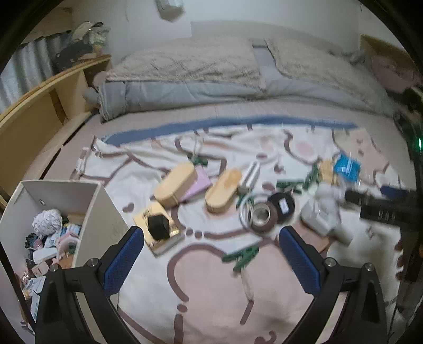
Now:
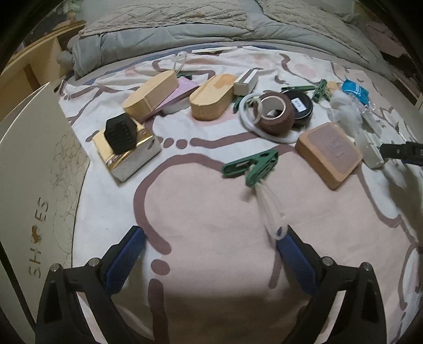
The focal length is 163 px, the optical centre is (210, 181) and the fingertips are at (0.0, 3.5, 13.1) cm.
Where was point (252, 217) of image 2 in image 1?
[237, 286]
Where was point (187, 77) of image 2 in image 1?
[204, 164]
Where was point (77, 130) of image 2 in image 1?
[113, 196]
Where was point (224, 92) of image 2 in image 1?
[230, 193]
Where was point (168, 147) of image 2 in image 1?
[189, 236]
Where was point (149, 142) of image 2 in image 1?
[178, 235]
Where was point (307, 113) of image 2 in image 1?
[289, 213]
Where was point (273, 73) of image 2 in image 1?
[273, 162]
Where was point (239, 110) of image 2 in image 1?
[240, 209]
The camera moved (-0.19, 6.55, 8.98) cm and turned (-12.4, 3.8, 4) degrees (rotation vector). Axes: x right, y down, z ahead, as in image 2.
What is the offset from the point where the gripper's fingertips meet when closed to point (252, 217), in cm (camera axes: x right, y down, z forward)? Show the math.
In image 1: (237, 286)
Lens distortion: too large to triangulate
Estimated depth ≈ 11.4 cm
Right of the camera ≈ 3.1 cm
Down from the camera ≈ 2.6 cm
From the fingertips = (right, down, depth) - fingertips = (3.1, 2.6, 11.4) - (0.0, 3.5, 13.1) = (3.1, -0.9, -1.7) cm
Is that point where the fingertips would close? maybe
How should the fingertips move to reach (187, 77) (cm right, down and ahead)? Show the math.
In image 1: (204, 164)
Lens distortion: too large to triangulate
Estimated depth ≈ 22.7 cm
Right of the camera ≈ -3.7 cm
Down from the camera ≈ -17.1 cm
From the fingertips = (right, down, depth) - fingertips = (-3.7, -17.1, 22.7) - (0.0, 3.5, 13.1) = (-3.7, -20.6, 9.6) cm
Is that point where the fingertips would close? no
